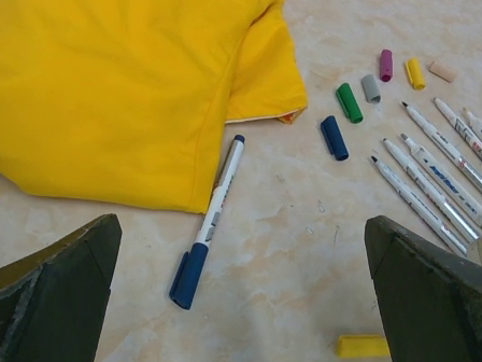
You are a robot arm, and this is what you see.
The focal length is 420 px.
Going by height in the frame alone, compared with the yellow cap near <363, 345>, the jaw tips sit higher.
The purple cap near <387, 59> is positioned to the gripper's right.
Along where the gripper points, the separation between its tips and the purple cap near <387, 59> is 30.4 centimetres.
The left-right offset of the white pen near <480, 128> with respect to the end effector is 24.8 centimetres to the right.
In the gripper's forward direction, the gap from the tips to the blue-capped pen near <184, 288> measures 2.8 centimetres.
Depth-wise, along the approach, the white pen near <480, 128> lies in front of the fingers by 23.9 centimetres.
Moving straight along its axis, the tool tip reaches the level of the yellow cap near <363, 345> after 0.8 centimetres.
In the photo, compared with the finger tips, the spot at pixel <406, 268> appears lower.
